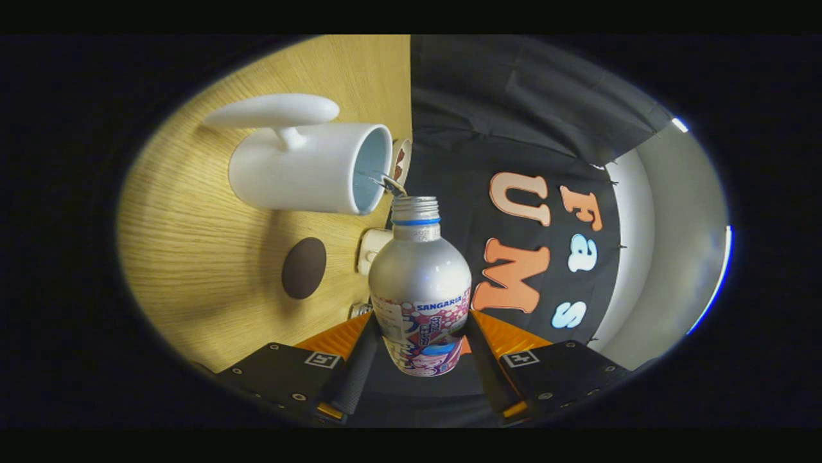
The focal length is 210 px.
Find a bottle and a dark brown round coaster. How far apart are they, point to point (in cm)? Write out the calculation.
Bottle: pixel (420, 272), depth ≈ 10.4 cm
Dark brown round coaster: pixel (309, 248), depth ≈ 23.2 cm
Gap in the image plane ≈ 13.3 cm
Depth gap = 23.2 − 10.4 = 12.8 cm
Distance = √(gap in the image plane² + depth gap²) = √(13.3² + 12.8²) = 18.5 cm
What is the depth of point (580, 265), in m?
0.750
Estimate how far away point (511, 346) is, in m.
0.086
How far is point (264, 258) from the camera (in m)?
0.146
